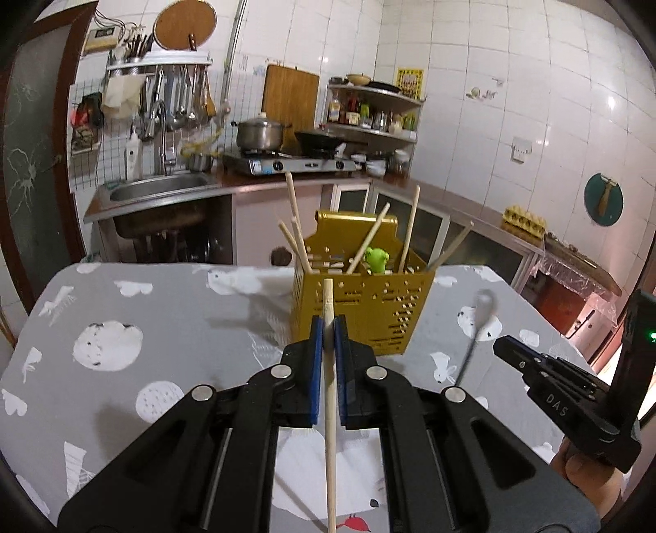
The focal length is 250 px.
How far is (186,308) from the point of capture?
1.076 feet

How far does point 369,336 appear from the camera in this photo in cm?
29.4

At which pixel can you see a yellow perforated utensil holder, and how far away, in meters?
(361, 312), 0.271 meters

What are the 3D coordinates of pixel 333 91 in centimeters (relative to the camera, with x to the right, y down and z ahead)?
(4.3, -129.4, 162.5)

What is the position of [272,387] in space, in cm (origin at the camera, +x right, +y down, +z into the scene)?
(-1.7, 3.9, 7.0)

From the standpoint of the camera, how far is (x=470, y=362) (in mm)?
313

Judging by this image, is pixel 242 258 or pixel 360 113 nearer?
pixel 242 258

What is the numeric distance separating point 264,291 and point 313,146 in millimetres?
1211

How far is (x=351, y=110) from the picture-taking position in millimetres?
1646

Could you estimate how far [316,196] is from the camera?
135.0 cm

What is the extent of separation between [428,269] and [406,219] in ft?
4.091

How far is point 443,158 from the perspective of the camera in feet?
5.442

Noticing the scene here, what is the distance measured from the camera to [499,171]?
1.376 m

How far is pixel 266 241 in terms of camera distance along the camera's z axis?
4.083 ft

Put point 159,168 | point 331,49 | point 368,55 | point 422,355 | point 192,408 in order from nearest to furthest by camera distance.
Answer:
1. point 192,408
2. point 422,355
3. point 159,168
4. point 331,49
5. point 368,55

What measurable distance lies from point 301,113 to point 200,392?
1.843 m

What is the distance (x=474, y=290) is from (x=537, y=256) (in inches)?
30.70

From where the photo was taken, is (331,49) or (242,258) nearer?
(242,258)
